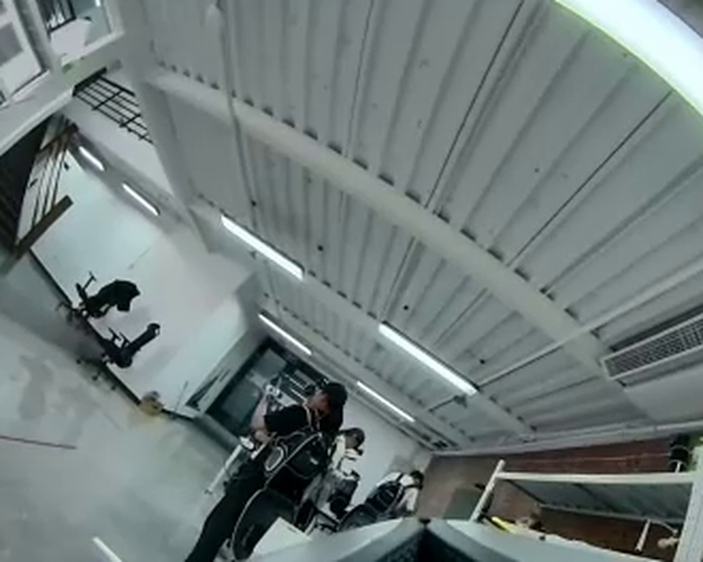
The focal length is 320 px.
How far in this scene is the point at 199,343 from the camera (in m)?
5.336

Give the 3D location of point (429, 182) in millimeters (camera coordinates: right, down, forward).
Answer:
(502, -682, 2165)

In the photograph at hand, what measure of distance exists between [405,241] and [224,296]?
12.485ft

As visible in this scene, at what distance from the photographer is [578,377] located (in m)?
2.316

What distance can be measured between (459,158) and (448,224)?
513mm

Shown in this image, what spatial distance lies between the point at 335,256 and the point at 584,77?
2.855 metres

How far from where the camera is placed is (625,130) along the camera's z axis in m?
1.139

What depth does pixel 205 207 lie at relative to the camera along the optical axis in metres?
4.883

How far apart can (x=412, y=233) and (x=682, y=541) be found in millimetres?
2341

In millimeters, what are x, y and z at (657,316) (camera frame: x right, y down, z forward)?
(1894, 119, 1477)

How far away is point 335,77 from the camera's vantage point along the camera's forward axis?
6.810 feet

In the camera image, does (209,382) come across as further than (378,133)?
Yes

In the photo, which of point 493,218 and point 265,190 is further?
point 265,190

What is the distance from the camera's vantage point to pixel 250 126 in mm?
2702

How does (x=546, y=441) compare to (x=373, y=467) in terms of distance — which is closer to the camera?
(x=546, y=441)

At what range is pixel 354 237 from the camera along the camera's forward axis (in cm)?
319.2

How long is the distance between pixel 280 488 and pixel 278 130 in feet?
8.605

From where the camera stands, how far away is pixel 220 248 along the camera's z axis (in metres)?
5.843

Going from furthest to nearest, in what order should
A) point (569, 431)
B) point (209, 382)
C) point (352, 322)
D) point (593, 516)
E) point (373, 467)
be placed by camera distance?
point (209, 382) → point (373, 467) → point (352, 322) → point (569, 431) → point (593, 516)

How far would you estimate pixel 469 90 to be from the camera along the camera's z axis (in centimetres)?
157.2

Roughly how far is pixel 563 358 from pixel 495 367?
2.879 ft

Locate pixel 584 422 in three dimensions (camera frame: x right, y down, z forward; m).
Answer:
(2.462, 1.430, 2.620)

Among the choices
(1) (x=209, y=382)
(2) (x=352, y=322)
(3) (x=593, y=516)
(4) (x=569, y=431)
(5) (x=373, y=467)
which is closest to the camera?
(3) (x=593, y=516)
